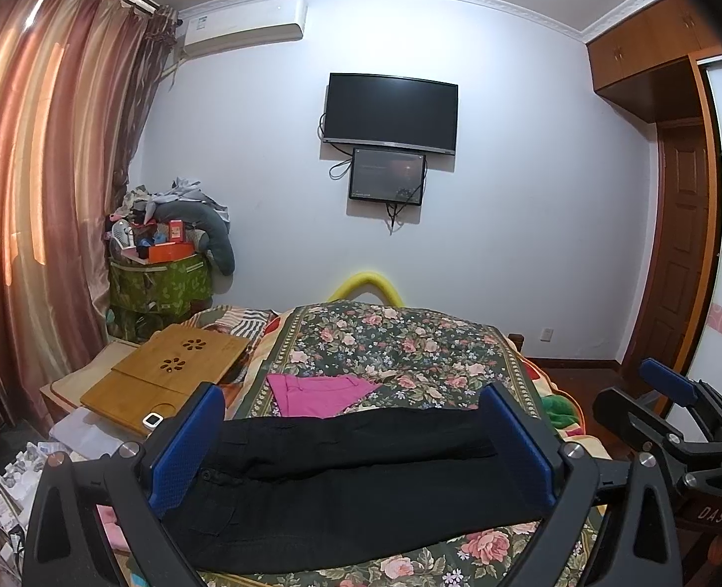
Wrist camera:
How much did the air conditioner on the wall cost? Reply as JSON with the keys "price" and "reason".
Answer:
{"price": null, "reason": "The photo can't show what the air conditioner cost, so I can't tell."}
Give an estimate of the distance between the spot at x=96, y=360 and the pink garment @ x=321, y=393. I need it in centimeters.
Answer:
96.8
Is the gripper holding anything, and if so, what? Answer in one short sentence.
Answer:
The gripper jaws are open and don't appear to be holding anything.
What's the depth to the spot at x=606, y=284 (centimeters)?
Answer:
171.1
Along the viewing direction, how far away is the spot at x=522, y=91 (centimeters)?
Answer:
140.0
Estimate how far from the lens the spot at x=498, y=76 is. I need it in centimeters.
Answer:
138.7
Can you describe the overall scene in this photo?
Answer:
This is a bedroom seen from behind robot grippers, with a bed covered by a floral spread and some clothing laid out on it. Two dark screens hang on the pale wall beyond the bed, with an air conditioner high up to the left. Striped curtains hang on the left, and there are wooden cabinets and a brown door on the right.
